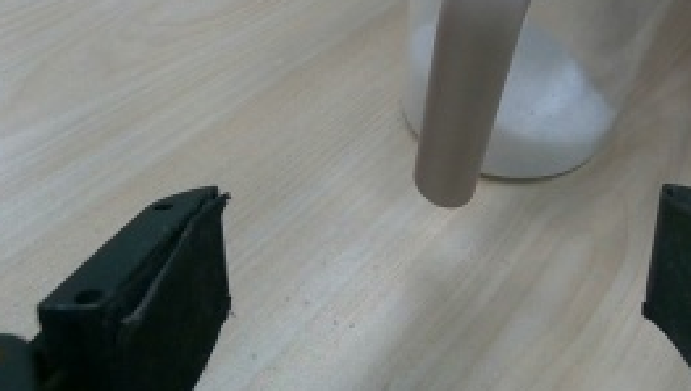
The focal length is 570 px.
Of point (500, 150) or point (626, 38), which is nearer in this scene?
point (626, 38)

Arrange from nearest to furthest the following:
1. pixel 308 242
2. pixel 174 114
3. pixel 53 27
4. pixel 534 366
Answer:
pixel 534 366
pixel 308 242
pixel 174 114
pixel 53 27

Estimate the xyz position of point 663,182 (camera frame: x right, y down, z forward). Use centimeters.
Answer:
(11.3, -0.5, 19.3)

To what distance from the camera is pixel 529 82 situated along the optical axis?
16.1 cm

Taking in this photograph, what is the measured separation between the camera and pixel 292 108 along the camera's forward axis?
0.713ft

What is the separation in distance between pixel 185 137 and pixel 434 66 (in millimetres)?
110

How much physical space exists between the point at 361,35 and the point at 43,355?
8.00 inches

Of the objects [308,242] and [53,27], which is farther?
[53,27]

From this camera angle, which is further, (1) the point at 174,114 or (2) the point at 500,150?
(1) the point at 174,114

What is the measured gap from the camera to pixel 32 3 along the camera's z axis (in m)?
0.259

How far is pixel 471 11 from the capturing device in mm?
118

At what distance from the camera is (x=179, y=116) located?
214 millimetres

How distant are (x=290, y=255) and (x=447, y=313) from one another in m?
0.050

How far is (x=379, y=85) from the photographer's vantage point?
0.226 metres

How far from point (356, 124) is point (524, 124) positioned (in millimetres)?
65

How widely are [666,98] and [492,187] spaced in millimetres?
93

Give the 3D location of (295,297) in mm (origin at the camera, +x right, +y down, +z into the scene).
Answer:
(-14, 30, 168)

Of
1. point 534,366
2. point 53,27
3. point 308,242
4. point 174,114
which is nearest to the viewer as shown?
point 534,366

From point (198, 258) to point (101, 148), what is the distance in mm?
135

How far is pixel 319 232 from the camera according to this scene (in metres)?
0.182

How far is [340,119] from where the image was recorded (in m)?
0.214

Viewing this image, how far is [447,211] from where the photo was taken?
0.187 metres

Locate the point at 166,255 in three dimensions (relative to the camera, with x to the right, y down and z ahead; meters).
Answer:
(-0.024, 0.008, 0.080)
